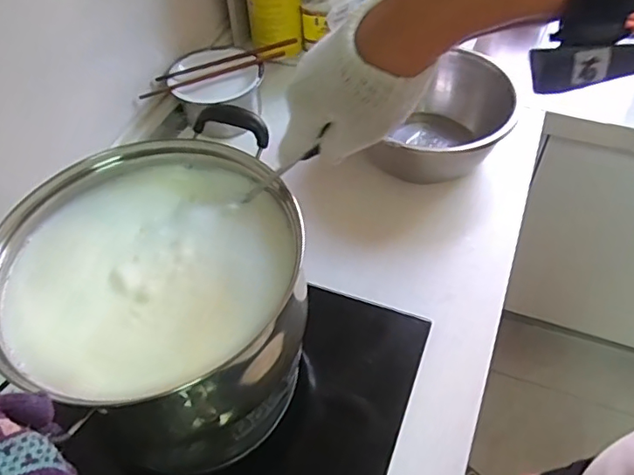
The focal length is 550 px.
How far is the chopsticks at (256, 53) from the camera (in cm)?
88.0
